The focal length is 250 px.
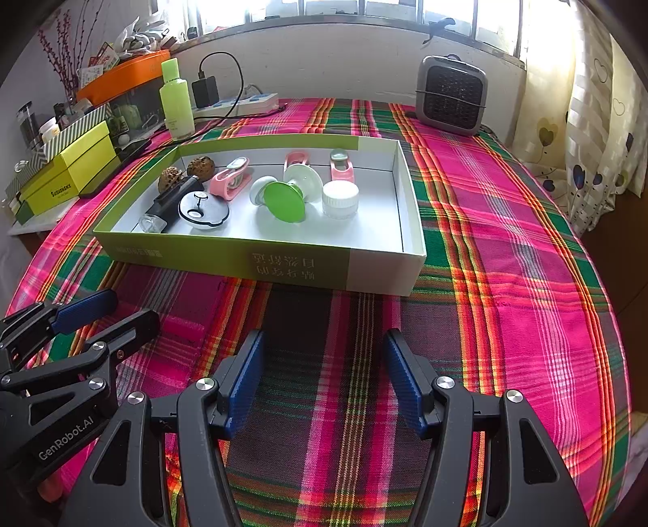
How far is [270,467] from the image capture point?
0.282 feet

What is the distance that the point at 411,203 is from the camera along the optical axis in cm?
15.0

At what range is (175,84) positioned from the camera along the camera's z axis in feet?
0.871

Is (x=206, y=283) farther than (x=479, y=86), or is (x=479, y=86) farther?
(x=479, y=86)

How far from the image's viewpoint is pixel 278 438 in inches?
3.75

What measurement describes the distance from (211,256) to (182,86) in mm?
368

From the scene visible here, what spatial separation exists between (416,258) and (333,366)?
67 millimetres

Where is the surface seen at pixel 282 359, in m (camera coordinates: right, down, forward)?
(-0.020, 0.044, 0.121)

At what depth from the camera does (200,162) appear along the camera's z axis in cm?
21.3

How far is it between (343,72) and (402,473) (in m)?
0.685

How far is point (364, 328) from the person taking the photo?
0.429 ft

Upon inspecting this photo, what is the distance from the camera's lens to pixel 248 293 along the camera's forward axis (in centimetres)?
14.5

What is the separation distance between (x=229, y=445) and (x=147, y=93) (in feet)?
2.407

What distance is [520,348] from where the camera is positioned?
113 millimetres

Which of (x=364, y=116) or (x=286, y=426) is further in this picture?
(x=364, y=116)

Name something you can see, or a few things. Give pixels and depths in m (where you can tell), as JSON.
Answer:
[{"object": "grey heater", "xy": [451, 95], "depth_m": 0.284}, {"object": "green disc", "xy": [283, 201], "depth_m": 0.168}, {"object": "white jar", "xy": [341, 199], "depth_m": 0.167}, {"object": "green bottle", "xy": [176, 98], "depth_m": 0.284}, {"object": "yellow box", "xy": [69, 176]}]

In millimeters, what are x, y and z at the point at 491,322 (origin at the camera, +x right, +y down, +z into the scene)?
(105, 31, 127)

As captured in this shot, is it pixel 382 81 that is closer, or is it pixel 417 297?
pixel 417 297
